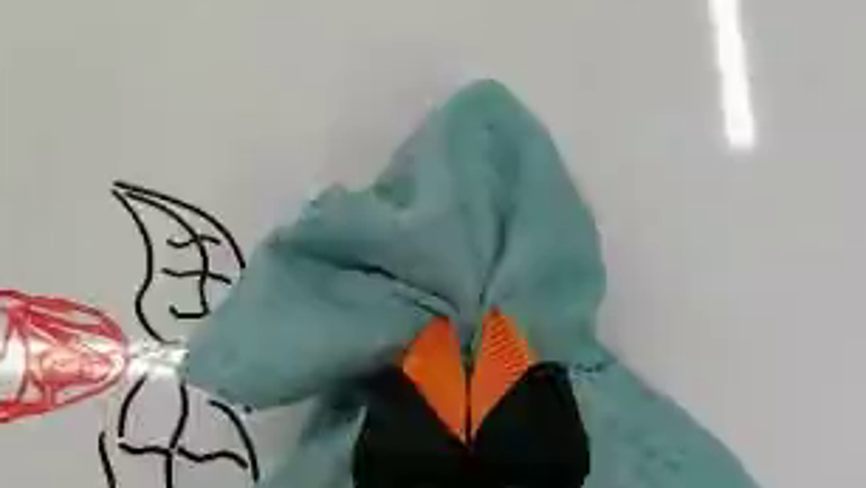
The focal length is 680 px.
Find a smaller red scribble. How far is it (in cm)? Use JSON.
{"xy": [52, 351], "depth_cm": 24.0}
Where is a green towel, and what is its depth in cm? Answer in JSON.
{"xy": [478, 224], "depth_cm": 19.9}
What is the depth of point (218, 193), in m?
0.265
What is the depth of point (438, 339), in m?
0.176
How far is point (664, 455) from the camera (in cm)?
19.6
